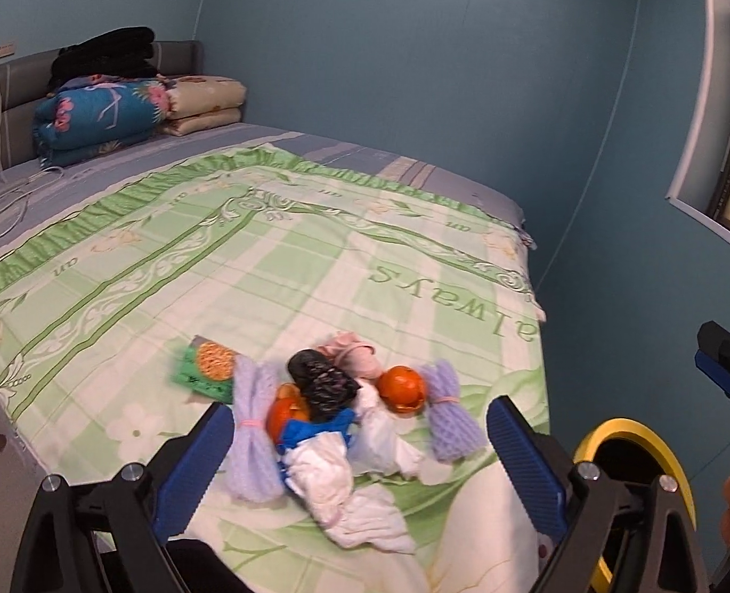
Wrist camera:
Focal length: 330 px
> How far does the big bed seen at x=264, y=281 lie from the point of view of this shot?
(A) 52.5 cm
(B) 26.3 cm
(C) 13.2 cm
A
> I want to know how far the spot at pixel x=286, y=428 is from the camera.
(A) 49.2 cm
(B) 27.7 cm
B
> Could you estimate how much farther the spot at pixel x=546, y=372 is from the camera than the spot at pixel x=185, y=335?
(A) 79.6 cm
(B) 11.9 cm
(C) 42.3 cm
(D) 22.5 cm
A
